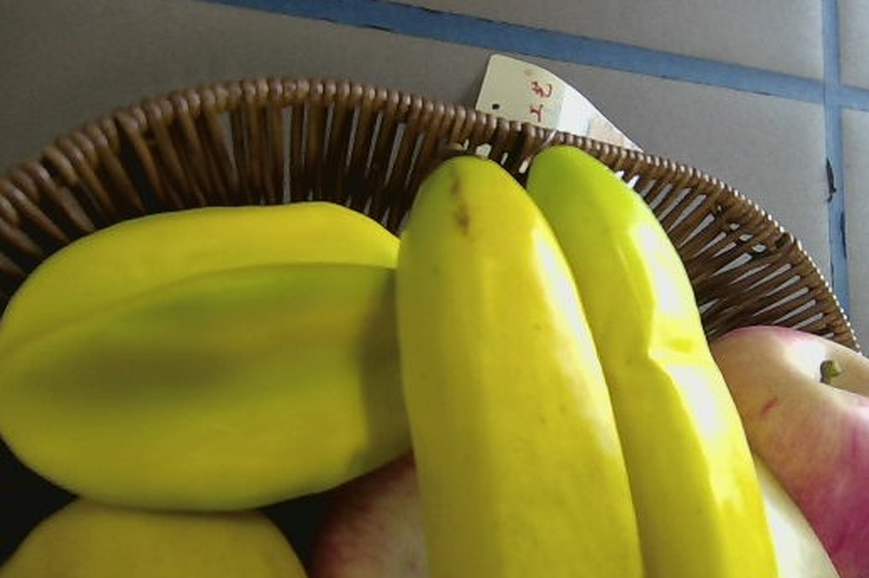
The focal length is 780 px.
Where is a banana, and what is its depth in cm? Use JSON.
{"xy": [530, 523], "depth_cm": 12.8}
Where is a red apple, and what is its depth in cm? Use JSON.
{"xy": [847, 436], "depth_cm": 20.8}
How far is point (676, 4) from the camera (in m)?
0.299
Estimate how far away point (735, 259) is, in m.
0.267
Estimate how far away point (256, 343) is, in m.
0.155
